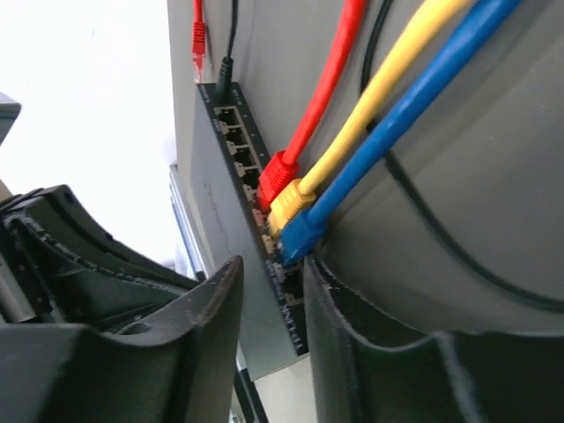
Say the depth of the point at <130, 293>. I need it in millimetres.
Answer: It's about 189 mm away.
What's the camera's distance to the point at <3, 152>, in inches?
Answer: Roughly 18.6 in.
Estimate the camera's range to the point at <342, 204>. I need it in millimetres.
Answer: I'd say 132 mm.
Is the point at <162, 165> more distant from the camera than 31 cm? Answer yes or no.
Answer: Yes.
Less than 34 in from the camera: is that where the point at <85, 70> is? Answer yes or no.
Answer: Yes.
